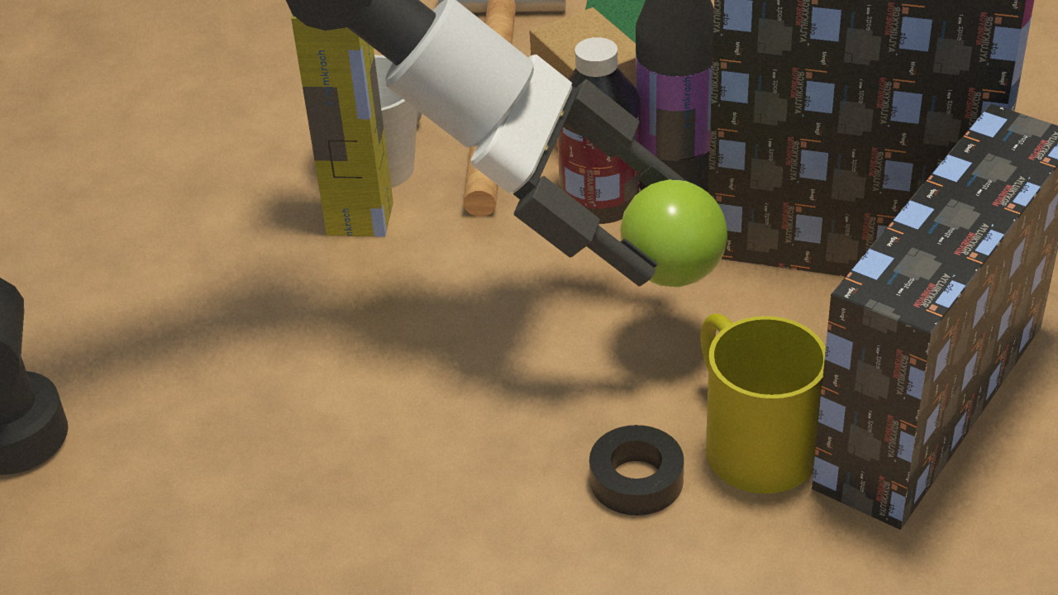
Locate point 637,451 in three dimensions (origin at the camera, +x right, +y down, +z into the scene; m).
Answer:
(0.069, 0.098, 1.077)

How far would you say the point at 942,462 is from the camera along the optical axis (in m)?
1.057

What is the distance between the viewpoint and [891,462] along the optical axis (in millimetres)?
999

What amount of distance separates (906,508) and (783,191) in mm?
254

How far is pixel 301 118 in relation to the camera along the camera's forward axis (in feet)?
4.523

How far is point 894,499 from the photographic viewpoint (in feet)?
3.336

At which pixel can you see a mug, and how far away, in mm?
(757, 424), 1017 mm

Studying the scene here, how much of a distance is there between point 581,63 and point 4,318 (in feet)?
1.400

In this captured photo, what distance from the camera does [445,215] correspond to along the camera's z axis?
1.277 metres

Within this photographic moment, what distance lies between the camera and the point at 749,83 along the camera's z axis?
3.663 ft

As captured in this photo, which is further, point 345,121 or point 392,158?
point 392,158

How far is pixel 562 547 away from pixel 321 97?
1.201 feet

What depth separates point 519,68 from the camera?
1.037m

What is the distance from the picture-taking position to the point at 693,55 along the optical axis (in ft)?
3.898

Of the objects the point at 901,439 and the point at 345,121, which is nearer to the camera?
the point at 901,439

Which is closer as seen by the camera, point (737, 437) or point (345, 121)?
point (737, 437)

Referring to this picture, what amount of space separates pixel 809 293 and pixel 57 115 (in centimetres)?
64.0

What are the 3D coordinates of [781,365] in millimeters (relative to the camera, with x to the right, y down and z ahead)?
(160, 43, 1075)
